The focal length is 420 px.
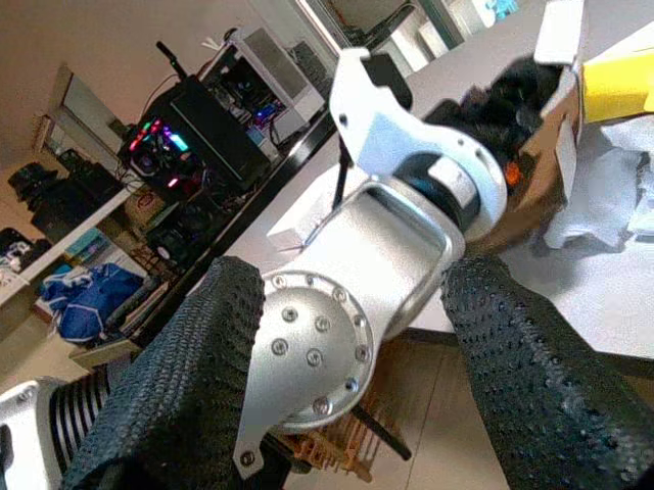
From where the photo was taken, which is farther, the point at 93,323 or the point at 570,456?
the point at 93,323

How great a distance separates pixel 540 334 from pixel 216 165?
115.5 centimetres

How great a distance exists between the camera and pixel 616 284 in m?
0.194

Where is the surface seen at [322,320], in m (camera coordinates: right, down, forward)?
(-0.001, 0.034, 0.169)

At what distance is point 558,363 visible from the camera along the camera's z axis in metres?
0.062

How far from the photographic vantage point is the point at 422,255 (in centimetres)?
18.8

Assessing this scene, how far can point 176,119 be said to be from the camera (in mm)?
1118

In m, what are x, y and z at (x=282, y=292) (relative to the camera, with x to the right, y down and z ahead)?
(-0.018, 0.023, 0.172)

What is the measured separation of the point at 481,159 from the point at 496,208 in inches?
1.12

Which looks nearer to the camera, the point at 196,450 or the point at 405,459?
the point at 196,450

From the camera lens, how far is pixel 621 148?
230 mm

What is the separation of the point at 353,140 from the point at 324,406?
0.136m

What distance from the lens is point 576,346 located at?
0.066 metres

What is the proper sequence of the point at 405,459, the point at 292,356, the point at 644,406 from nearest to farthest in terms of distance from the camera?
the point at 644,406 < the point at 292,356 < the point at 405,459

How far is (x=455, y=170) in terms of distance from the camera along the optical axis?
0.197m

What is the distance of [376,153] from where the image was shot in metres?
0.221

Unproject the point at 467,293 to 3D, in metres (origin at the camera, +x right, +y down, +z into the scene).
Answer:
(0.033, 0.013, 0.094)

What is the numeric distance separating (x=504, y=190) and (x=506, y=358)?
146 mm

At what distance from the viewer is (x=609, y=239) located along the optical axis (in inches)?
8.17

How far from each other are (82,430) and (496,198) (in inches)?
8.10

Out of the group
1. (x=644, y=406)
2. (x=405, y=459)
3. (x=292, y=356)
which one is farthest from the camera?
(x=405, y=459)

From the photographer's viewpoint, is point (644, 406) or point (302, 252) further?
point (302, 252)
